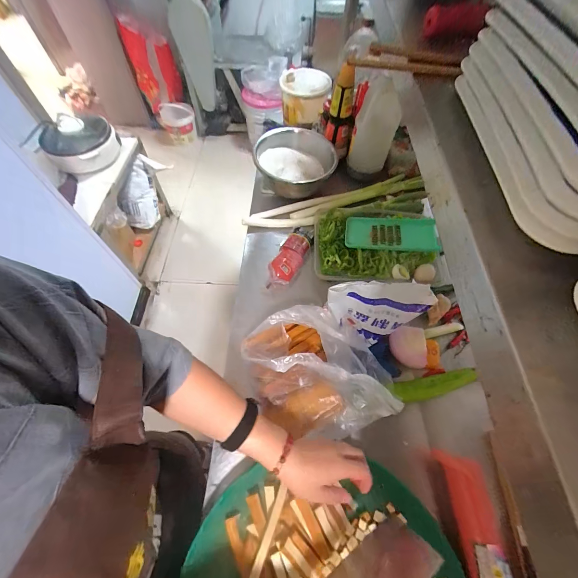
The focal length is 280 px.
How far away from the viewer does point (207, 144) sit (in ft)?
7.331

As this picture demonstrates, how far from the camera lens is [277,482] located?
0.427 m

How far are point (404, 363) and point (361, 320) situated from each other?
0.165 m

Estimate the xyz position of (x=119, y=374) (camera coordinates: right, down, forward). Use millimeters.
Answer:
(-152, 76, 247)

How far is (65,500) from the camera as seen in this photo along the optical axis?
190 mm

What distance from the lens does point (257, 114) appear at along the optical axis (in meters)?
2.185

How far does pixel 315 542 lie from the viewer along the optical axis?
1.276ft

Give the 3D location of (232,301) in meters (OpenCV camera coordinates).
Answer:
(-0.327, 0.070, 1.583)

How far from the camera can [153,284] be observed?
62.09 inches

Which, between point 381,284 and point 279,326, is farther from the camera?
point 279,326

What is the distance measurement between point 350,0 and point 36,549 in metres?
1.306

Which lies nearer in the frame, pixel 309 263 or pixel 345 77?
pixel 309 263

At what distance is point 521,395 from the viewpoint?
162 mm

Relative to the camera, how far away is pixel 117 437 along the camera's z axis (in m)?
0.233

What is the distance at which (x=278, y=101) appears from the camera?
7.418 ft

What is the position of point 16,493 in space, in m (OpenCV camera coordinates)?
(-0.165, 0.124, 0.167)

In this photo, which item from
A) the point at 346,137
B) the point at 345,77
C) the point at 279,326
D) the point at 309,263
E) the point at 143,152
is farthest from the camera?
the point at 143,152

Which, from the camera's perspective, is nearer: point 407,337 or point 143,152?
point 407,337

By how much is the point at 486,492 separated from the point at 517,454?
0.420 feet

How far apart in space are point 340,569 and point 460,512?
22.6 cm

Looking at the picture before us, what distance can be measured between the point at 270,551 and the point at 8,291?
17.54 inches

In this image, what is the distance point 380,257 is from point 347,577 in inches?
23.78

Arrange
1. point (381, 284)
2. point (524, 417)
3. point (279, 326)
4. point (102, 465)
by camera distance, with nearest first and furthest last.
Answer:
point (524, 417)
point (102, 465)
point (381, 284)
point (279, 326)
